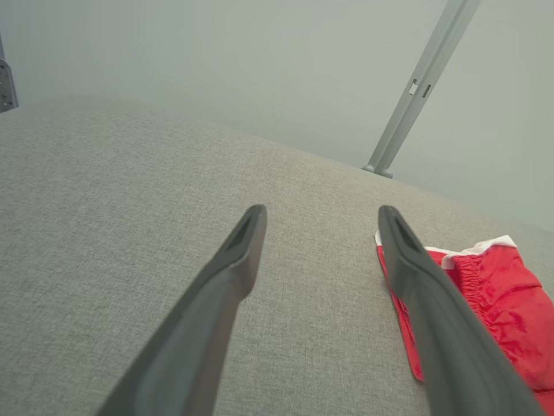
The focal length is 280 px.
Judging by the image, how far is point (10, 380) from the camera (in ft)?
0.503

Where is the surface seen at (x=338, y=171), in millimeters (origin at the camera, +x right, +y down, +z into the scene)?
(93, -55, 414)

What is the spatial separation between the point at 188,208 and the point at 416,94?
2.117 feet

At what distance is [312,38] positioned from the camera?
0.608 metres

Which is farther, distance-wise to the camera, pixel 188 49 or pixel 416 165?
pixel 416 165

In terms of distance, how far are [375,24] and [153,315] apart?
678 millimetres

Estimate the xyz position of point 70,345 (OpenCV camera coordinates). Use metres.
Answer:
(-0.116, 0.077, 0.171)

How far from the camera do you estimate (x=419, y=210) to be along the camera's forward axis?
0.383 m

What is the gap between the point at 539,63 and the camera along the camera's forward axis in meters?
0.582

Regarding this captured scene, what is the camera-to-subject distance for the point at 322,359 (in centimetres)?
19.3

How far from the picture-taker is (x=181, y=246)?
0.772ft

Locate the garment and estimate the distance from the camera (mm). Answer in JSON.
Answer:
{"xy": [509, 312], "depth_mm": 212}

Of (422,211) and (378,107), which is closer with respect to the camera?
(422,211)

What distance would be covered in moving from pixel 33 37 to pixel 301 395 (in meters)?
0.887

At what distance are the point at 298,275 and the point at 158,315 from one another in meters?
0.105

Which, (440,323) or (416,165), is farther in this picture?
(416,165)

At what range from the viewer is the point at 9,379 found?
0.154 meters

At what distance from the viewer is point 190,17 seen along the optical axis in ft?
1.992
